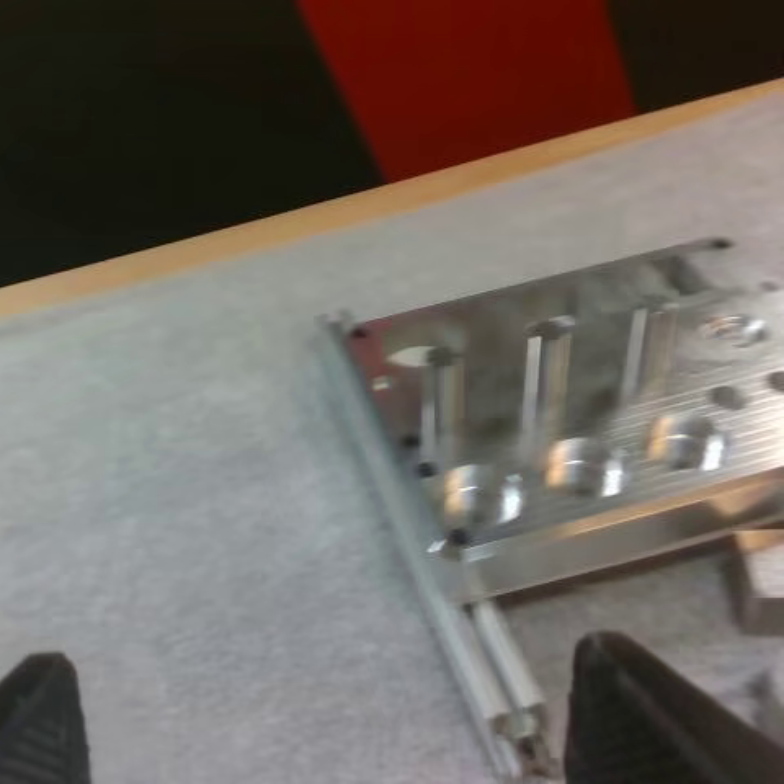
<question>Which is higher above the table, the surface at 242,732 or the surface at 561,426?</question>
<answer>the surface at 561,426</answer>
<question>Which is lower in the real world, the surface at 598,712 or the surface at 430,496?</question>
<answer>the surface at 430,496</answer>
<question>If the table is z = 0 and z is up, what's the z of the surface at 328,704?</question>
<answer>0mm</answer>
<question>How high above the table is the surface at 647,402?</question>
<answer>57mm</answer>
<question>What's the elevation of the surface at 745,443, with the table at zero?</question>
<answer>56mm</answer>
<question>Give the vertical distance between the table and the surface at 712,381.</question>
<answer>57mm</answer>
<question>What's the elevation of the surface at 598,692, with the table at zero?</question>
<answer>320mm</answer>
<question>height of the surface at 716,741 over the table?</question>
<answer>331mm</answer>
